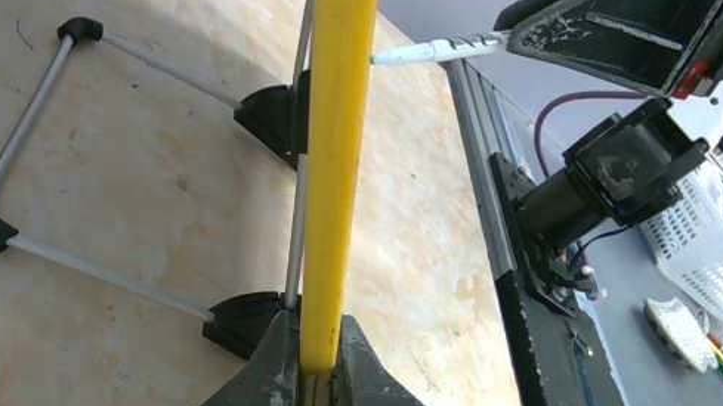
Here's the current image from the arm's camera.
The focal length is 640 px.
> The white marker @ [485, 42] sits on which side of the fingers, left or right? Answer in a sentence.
The answer is right.
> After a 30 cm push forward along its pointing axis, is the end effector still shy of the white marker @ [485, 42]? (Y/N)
N
